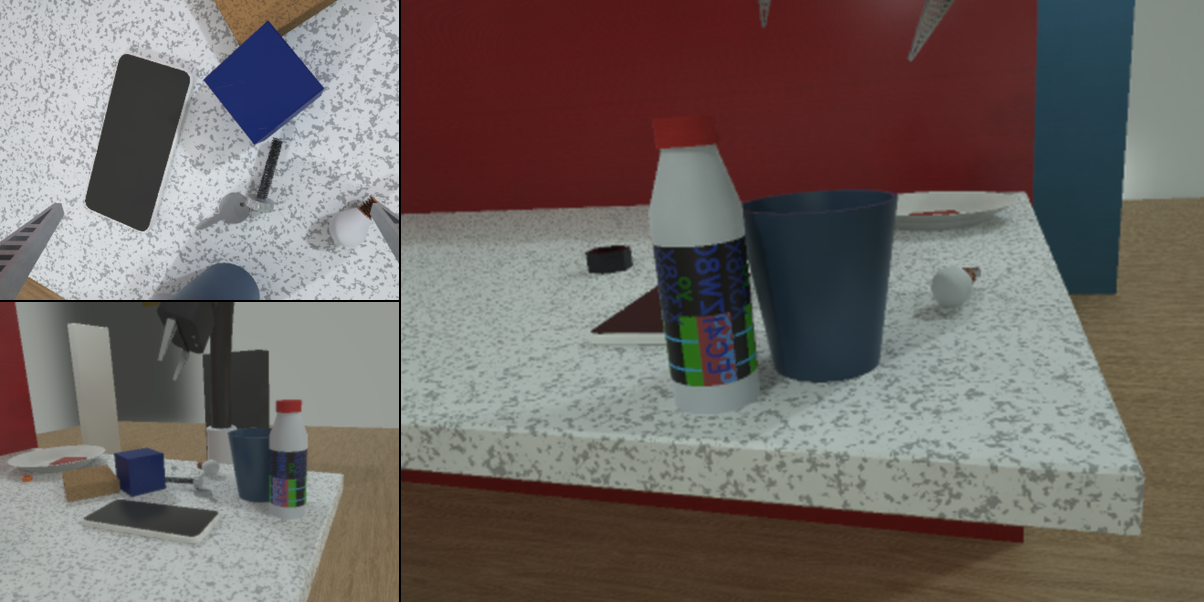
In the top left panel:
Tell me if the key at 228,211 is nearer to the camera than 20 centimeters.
Nope
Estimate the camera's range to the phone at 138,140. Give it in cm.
31.2 centimeters
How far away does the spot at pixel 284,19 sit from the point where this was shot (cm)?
24.8 centimeters
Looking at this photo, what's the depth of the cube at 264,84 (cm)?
22.1 centimeters
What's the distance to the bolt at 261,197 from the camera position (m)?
0.272 meters
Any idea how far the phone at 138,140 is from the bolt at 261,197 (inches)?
5.0 inches
